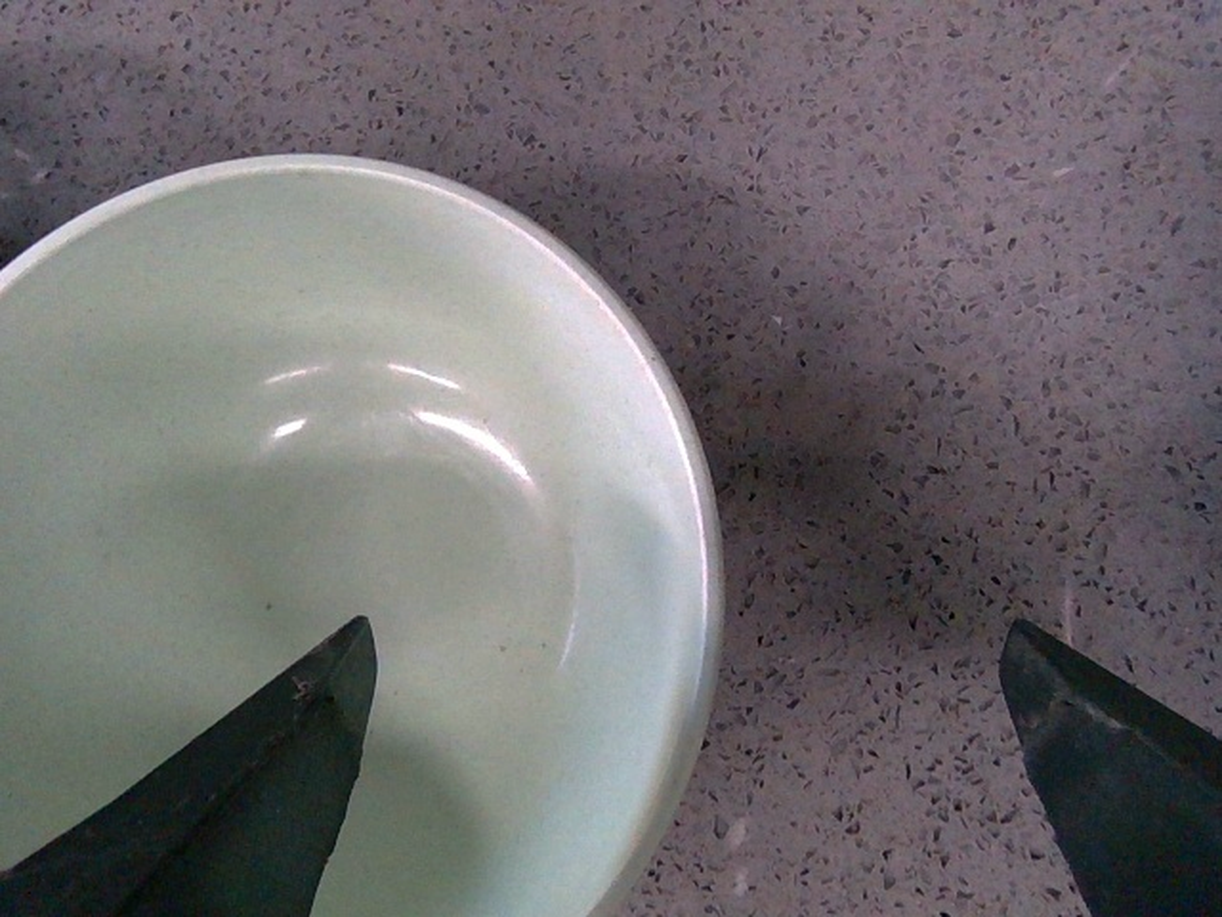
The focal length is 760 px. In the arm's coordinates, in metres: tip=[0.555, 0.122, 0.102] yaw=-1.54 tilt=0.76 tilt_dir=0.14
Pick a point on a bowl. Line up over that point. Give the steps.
Bowl: pixel (316, 390)
Where the gripper would land: (671, 638)
Gap right in the image ≈ -0.072 m
Gap up in the image ≈ 0.047 m
Image right, in the arm's axes = (cos(yaw), sin(yaw)) = (cos(-1.54), sin(-1.54)) = (0.031, -1.000)
Image up, in the arm's axes = (-sin(yaw), cos(yaw)) = (1.000, 0.031)
Move = gap right · image right + gap up · image up = -0.072 · (0.031, -1.000) + 0.047 · (1.000, 0.031) = (0.045, 0.073) m
Target = tip + move = (0.555, 0.122) + (0.045, 0.073) = (0.600, 0.195) m
Distance to move = √(0.045² + 0.073²) = 0.086 m
Lined up already (within 0.02 m)? 0.086 ≥ 0.02, so no
